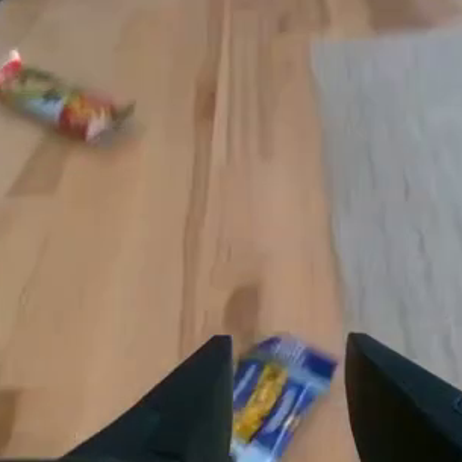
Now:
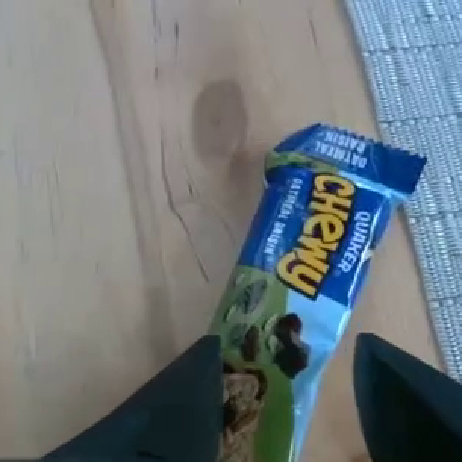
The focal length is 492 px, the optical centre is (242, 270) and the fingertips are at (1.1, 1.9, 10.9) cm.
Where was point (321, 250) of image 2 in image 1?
[258, 412]
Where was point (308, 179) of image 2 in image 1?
[259, 369]
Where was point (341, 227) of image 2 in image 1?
[273, 401]
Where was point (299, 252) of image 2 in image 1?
[245, 409]
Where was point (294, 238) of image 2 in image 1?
[245, 401]
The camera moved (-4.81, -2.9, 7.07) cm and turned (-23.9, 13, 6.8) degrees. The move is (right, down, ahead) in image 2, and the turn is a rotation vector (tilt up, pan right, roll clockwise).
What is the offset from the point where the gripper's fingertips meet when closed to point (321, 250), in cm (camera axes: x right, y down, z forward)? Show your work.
Match in image 1: (258, 412)
Lens distortion: small
With the camera's turn undone = (258, 412) rotated by (23.9, -13, -6.8) degrees = (149, 207)
Parallax in x = 149 - 321 = -172 px
Pixels from centre = 149 - 242 = -93 px
Depth = (focal length * move right - pixels from centre * move ahead) / parallax = (492 * (-4.81) - (-93) * 7.07) / (-172) = (-2366.52 - (-657.51)) / (-172) = -1709.01 / (-172) = 9.9 cm
Right of the camera = (x - centre x) * depth / focal length = (321 - 242) * 9.9 / 492 = 1.6 cm
Down from the camera = (y - centre y) * depth / focal length = (250 - 270) * 9.9 / 492 = -0.4 cm
Offset = (right, down, depth) - fingertips = (1.6, -0.4, 9.9) - (1.1, 1.9, 10.9) = (0.5, -2.3, -1.0) cm
Would the fingertips close on that exact spot? no
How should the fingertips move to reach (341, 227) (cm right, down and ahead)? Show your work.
Match in image 1: (273, 401)
Lens distortion: small
With the camera's turn undone = (273, 401) rotated by (23.9, -13, -6.8) degrees = (163, 194)
Parallax in x = 163 - 341 = -178 px
Pixels from centre = 163 - 242 = -79 px
Depth = (focal length * move right - pixels from centre * move ahead) / parallax = (492 * (-4.81) - (-79) * 7.07) / (-178) = (-2366.52 - (-558.53)) / (-178) = -1807.99 / (-178) = 10.2 cm
Right of the camera = (x - centre x) * depth / focal length = (341 - 242) * 10.2 / 492 = 2.1 cm
Down from the camera = (y - centre y) * depth / focal length = (227 - 270) * 10.2 / 492 = -0.9 cm
Offset = (right, down, depth) - fingertips = (2.1, -0.9, 10.2) - (1.1, 1.9, 10.9) = (1.0, -2.8, -0.7) cm
Would the fingertips close on that exact spot? no
